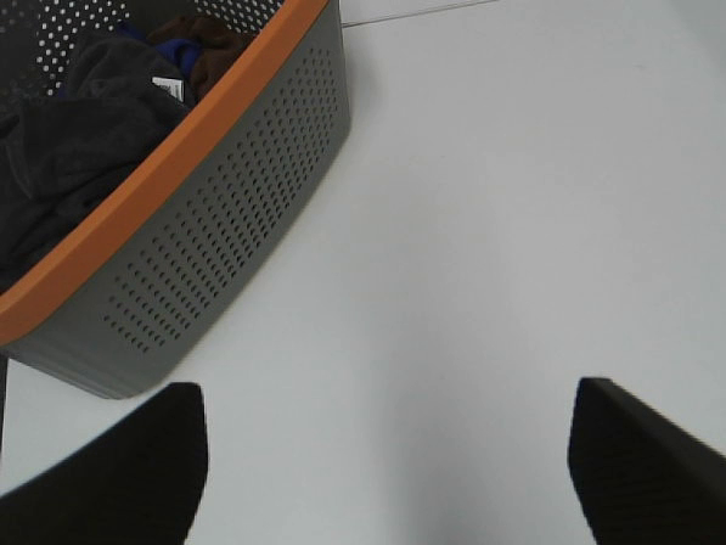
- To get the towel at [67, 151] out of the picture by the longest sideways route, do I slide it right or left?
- Right
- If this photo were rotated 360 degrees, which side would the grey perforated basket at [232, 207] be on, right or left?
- Left
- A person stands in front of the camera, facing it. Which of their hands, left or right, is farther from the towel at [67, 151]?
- Left
